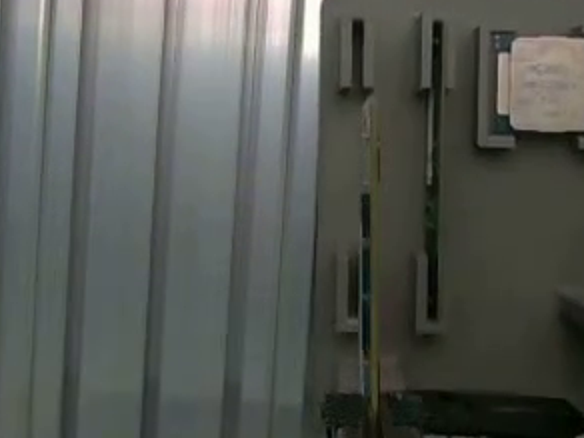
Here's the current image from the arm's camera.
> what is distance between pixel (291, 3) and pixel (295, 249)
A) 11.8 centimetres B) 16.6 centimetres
A) 11.8 centimetres
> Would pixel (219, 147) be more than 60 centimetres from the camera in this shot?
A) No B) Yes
A) No
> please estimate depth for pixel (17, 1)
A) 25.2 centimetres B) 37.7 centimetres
B) 37.7 centimetres
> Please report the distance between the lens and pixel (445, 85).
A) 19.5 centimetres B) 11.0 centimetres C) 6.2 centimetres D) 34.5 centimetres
D) 34.5 centimetres
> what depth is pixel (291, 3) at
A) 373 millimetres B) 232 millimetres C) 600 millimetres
A) 373 millimetres
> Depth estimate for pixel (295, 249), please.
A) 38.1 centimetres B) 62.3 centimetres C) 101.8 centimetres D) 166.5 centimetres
A) 38.1 centimetres
